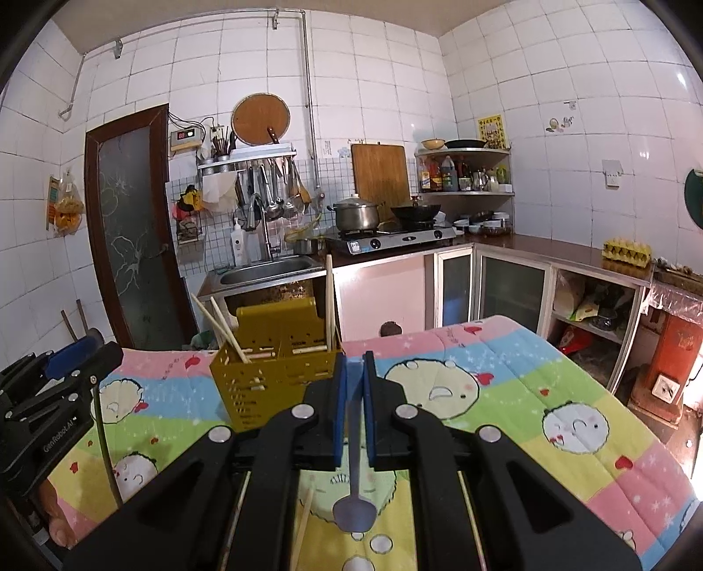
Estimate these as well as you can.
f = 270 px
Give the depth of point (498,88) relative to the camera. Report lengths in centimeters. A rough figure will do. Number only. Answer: 144
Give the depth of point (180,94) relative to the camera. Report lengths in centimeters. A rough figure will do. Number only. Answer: 110
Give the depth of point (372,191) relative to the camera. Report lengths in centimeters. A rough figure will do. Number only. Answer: 178
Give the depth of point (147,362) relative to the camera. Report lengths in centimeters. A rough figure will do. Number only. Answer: 47
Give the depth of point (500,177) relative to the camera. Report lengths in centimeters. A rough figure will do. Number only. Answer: 168
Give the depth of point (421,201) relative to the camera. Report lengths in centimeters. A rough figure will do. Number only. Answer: 161
